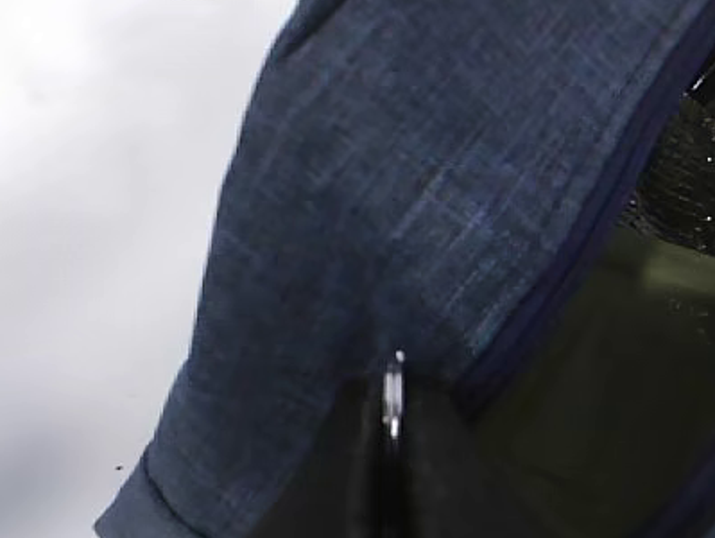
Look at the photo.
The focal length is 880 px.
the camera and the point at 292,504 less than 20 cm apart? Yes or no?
Yes.
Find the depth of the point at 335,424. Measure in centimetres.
10.3 cm.
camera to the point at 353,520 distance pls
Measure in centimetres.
8.3 cm.
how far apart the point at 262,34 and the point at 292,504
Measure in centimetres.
39.5 cm.
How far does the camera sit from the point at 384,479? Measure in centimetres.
10.7 cm.
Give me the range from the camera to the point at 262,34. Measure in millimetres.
452 mm.
